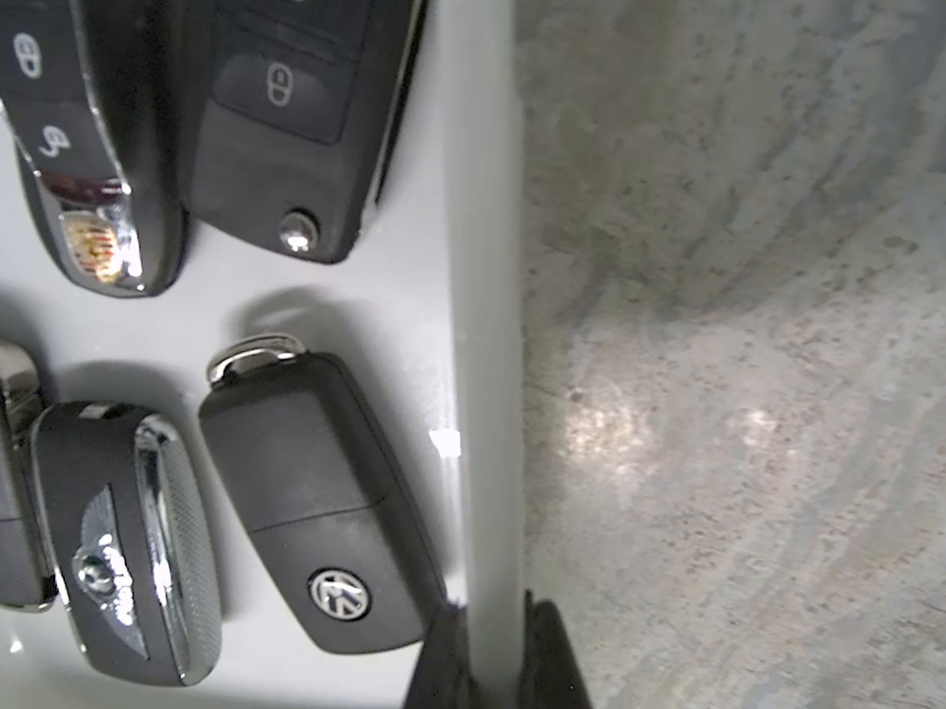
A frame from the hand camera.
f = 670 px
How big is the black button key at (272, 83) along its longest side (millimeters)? 20 millimeters
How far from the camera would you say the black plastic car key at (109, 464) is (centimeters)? 13.2 centimeters
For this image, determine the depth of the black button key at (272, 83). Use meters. 0.100 meters
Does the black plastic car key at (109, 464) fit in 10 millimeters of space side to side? no
